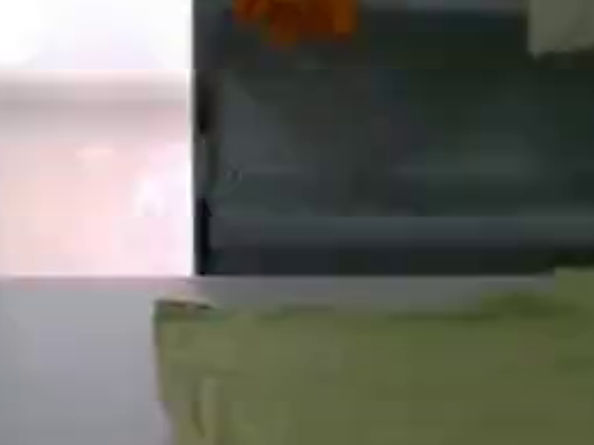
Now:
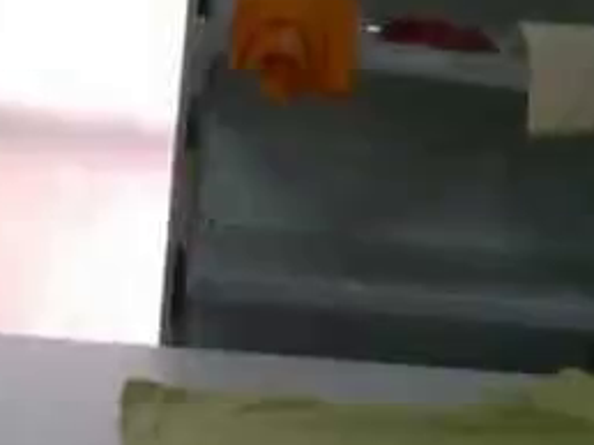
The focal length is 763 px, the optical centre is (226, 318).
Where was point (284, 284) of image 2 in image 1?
[305, 224]
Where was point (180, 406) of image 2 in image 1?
[206, 321]
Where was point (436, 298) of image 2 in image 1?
[453, 225]
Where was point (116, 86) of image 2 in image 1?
[131, 52]
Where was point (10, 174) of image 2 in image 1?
[38, 147]
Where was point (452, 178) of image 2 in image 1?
[465, 109]
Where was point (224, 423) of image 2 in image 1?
[246, 330]
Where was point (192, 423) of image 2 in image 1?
[217, 332]
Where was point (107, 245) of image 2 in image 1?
[136, 207]
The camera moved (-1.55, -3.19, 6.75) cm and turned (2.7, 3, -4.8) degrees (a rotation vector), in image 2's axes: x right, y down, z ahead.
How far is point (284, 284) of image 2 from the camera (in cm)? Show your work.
Same point in image 1: (305, 224)
Lens distortion: small
Without the rotation = (305, 224) rotated by (-2.7, -3, 4.8) degrees = (271, 266)
Disparity in y = 266 − 284 = -18 px
Pixels from centre = 266 − 318 = -52 px
Depth = (focal length × move down − pixels from centre × move ahead) / disparity = (763 × (-3.19) − (-52) × 6.75) / (-18) = (-2433.97 − (-351)) / (-18) = -2082.97 / (-18) = 115.7 cm
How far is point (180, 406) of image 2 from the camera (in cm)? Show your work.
Same point in image 1: (206, 321)
Lens distortion: small
Without the rotation = (206, 321) rotated by (-2.7, -3, 4.8) degrees = (164, 354)
Disparity in y = 354 − 406 = -52 px
Pixels from centre = 354 − 318 = 36 px
Depth = (focal length × move down − pixels from centre × move ahead) / disparity = (763 × (-3.19) − 36 × 6.75) / (-52) = (-2433.97 − 243) / (-52) = -2676.97 / (-52) = 51.5 cm
